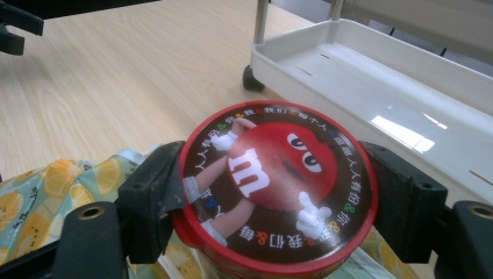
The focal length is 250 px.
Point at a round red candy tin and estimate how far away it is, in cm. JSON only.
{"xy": [276, 217], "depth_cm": 7.2}
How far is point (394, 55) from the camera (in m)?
0.38
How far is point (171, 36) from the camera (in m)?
0.47
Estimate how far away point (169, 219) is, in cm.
7.7
